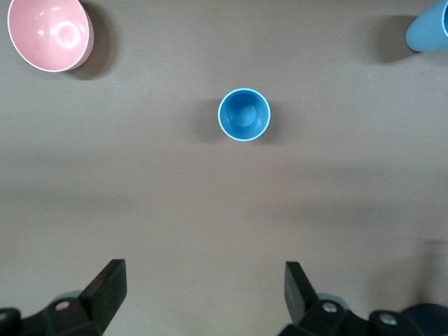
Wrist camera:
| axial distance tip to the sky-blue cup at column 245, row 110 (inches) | 14.1 |
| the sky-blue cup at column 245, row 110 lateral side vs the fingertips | right |
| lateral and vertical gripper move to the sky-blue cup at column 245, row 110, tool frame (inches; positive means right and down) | [2.0, -5.1] |
